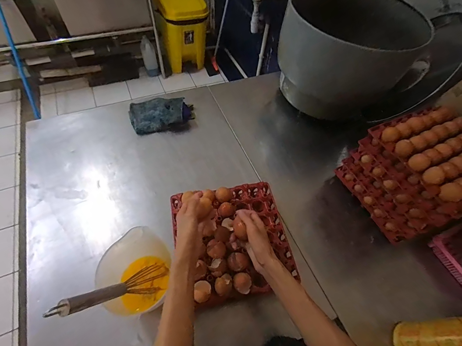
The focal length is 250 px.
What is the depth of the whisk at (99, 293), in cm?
49.1
